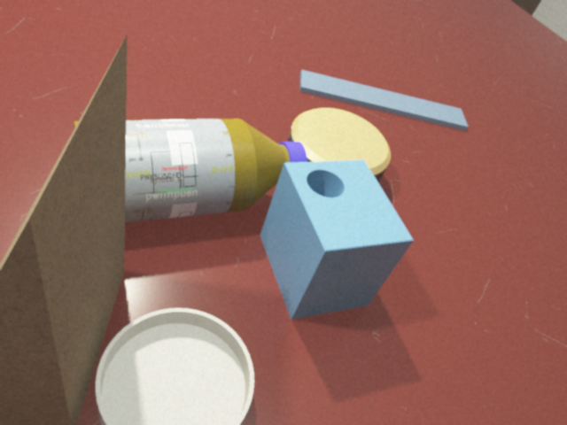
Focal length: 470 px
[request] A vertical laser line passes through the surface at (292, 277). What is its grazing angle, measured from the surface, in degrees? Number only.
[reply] 0
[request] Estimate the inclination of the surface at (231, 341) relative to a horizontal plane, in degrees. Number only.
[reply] 87
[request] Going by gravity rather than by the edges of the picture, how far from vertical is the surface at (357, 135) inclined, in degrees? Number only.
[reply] 90
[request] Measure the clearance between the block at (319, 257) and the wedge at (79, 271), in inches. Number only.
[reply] 3.7
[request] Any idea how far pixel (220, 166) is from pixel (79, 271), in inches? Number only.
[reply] 5.4
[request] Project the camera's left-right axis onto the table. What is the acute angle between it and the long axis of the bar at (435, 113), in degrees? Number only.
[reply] 2
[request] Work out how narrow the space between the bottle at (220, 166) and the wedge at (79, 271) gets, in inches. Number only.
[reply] 0.5
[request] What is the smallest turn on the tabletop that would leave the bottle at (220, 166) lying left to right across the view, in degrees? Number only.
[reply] 20
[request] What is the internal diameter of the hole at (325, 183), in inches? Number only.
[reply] 0.9
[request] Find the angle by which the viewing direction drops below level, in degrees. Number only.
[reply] 45
